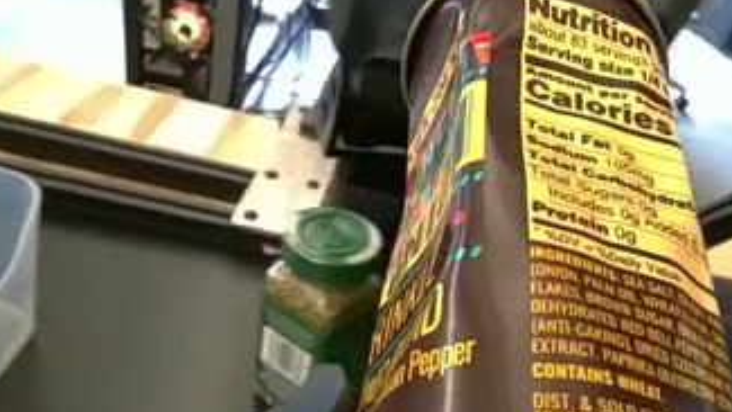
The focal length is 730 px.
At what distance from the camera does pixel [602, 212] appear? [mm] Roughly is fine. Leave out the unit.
88
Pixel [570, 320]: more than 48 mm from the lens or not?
Yes.
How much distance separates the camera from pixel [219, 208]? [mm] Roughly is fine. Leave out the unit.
502
